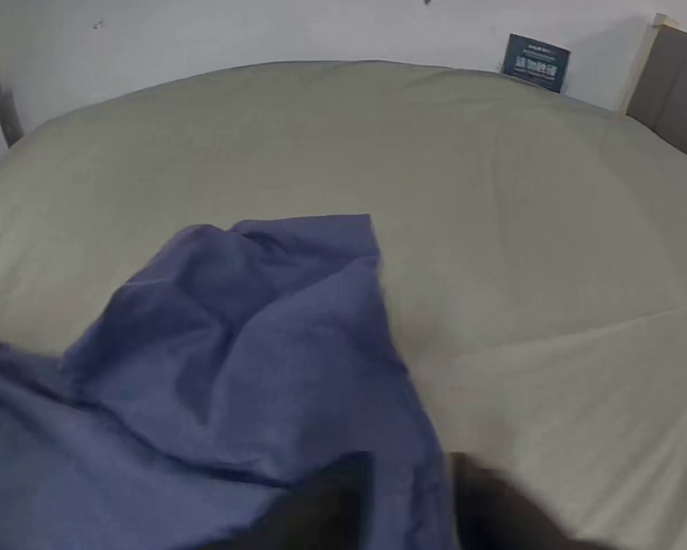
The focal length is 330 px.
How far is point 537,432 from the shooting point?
4.89 inches

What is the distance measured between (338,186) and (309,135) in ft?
0.385

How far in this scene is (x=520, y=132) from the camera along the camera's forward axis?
0.359m

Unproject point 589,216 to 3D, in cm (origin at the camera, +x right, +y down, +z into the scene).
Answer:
(21.6, -6.0, 23.2)

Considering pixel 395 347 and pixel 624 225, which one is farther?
pixel 624 225

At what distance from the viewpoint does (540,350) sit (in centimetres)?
15.3

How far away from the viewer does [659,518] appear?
7.6 centimetres

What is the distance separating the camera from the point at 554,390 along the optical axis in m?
0.136

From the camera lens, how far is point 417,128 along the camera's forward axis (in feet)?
1.157

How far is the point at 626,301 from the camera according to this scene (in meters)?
0.167

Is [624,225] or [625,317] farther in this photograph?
[624,225]

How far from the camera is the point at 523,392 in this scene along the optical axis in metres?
0.139

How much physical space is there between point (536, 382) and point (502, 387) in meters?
0.020

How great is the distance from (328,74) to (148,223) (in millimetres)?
490

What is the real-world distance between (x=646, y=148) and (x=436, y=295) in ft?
1.783

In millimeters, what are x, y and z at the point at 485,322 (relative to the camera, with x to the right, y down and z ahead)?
(79, 26, 169)

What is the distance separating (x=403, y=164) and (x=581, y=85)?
2.618 ft

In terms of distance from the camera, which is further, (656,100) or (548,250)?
(656,100)

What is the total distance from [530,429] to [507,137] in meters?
0.345

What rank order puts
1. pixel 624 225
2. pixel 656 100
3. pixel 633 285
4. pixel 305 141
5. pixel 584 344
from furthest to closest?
1. pixel 656 100
2. pixel 305 141
3. pixel 624 225
4. pixel 633 285
5. pixel 584 344

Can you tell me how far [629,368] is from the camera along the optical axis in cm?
13.6

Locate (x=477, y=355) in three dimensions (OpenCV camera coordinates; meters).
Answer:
(0.069, 0.042, 0.155)

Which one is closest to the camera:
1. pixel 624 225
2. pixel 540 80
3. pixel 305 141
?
pixel 624 225
